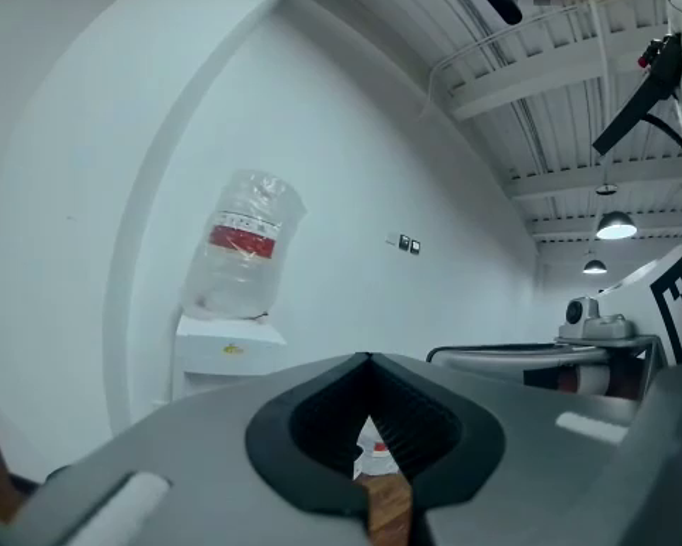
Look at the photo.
Estimate the camera's range to the spot at (553, 292). Answer in cm. Just the number.
295
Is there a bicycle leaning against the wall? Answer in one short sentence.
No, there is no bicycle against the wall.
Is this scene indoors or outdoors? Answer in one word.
Indoors
Can you tell me which is farther away, the spot at (343, 345) or the red label near (242, 244)?
spot at (343, 345)
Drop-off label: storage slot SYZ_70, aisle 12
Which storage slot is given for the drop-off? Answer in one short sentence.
The storage slot is SYZ_70.
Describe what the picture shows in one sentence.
A wide-angle view past black gripper fingers shows a large clear water bottle on a white dispenser beside a pale wall, with hanging lamps and ceiling beams to the right.
From this vantage point, how far off is the spot at (384, 326), in cm? Just the number.
124
If you measured from the camera, would the spot at (483, 290) or the spot at (507, 326) be closer?
spot at (483, 290)
